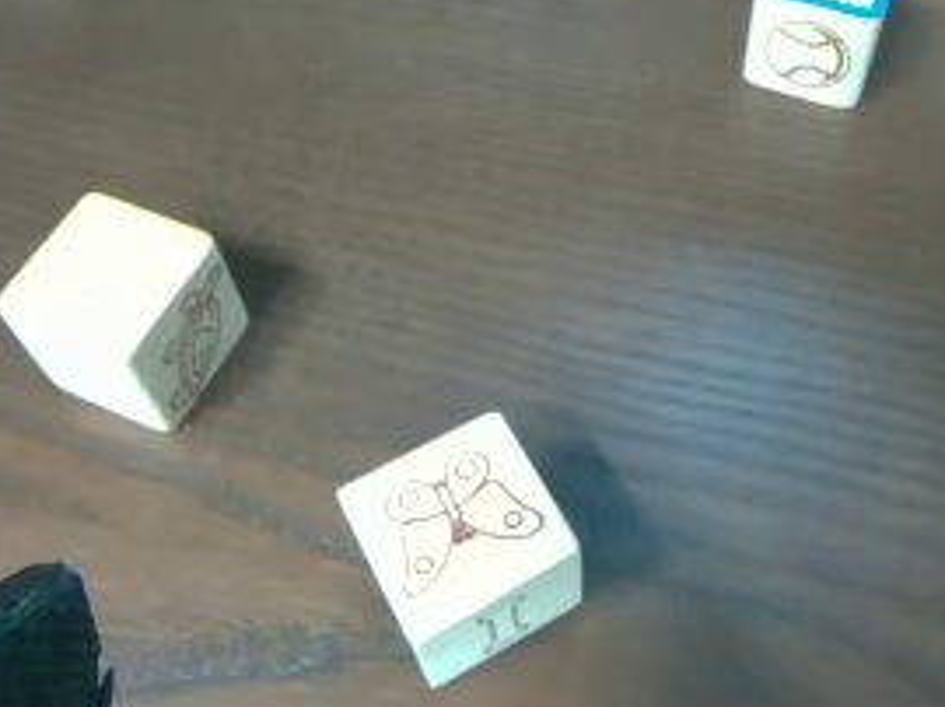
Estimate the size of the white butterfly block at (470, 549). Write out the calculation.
Actual span: about 3.7 cm
Endpoints: (421, 450), (516, 641)
Span in the image = sqrt((516 - 421)^2 + (641 - 450)^2) = 213 px
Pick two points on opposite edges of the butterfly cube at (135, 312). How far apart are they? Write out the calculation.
Actual span: about 4.0 cm
Endpoints: (39, 245), (217, 369)
Span in the image = sqrt((217 - 39)^2 + (369 - 245)^2) = 217 px
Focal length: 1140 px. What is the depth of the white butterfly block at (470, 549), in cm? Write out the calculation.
Depth = focal length * actual span / span in the image = 1140 * 3.7 / 213 = 19.8 cm
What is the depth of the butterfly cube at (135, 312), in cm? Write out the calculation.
Depth = focal length * actual span / span in the image = 1140 * 4.0 / 217 = 21.0 cm
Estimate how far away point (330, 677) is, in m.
0.196
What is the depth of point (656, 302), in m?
0.243
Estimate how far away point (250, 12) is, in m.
0.291
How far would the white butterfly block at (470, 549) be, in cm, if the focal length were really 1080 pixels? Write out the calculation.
Depth = focal length * actual span / span in the image = 1080 * 3.7 / 213 = 18.8 cm
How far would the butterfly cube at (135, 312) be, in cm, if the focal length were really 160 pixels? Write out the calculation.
Depth = focal length * actual span / span in the image = 160 * 4.0 / 217 = 2.9 cm
